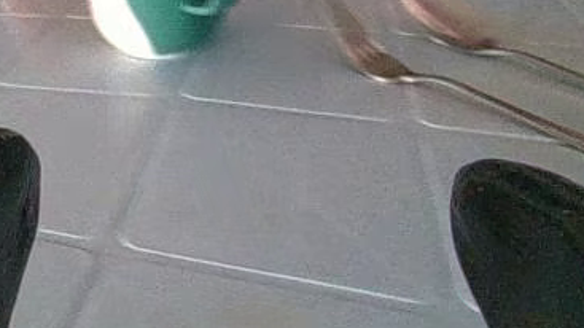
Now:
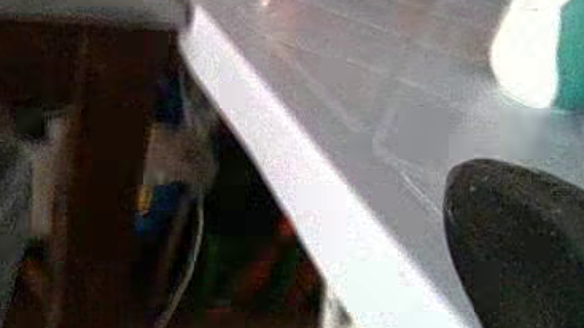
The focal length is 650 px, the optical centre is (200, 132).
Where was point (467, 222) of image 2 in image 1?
on the gripper
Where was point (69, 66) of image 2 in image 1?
out of view
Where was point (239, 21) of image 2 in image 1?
out of view
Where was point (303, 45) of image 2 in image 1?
out of view
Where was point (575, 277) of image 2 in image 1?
on the gripper
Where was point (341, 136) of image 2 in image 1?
out of view
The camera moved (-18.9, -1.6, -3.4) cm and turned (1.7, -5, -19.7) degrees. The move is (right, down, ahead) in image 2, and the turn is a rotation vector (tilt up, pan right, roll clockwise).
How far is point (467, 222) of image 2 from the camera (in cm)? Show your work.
Match in image 1: it moves with the camera, so can't triangulate
Depth: about 9.8 cm
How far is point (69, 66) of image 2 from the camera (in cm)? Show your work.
Match in image 1: out of view, so can't triangulate
Depth: about 47.2 cm
